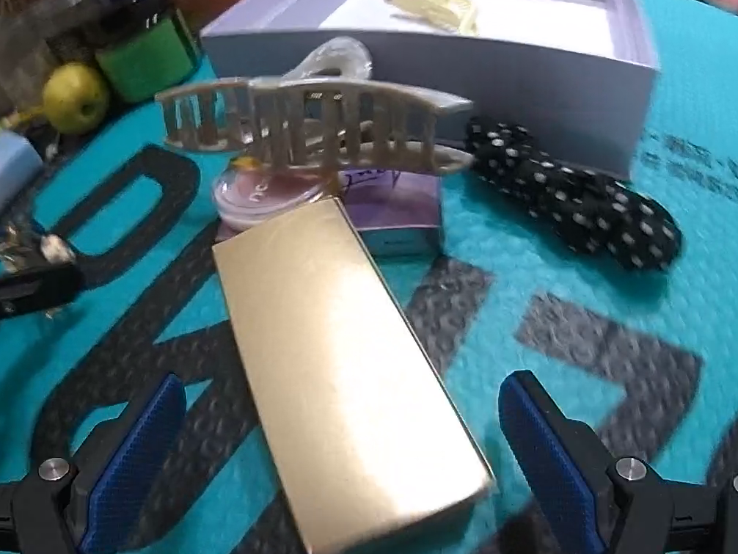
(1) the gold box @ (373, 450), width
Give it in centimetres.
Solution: 4.3
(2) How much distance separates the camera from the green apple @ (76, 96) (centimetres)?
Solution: 27.1
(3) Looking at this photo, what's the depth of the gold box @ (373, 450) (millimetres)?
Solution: 94
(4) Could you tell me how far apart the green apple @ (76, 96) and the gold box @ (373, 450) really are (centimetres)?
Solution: 30.7
